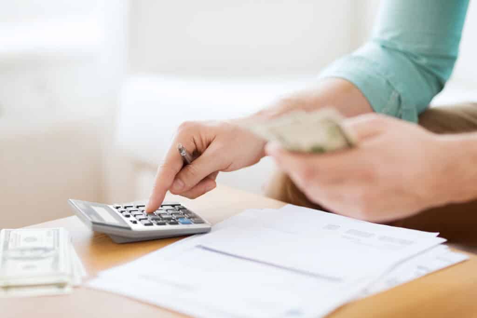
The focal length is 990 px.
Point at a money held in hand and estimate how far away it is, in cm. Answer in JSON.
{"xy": [306, 131], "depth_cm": 77.7}
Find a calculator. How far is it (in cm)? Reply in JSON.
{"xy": [139, 220], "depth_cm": 103.2}
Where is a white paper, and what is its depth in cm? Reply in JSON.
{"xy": [319, 242], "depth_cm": 97.9}
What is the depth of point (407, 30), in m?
1.400
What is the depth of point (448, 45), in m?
1.411
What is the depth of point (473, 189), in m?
0.839
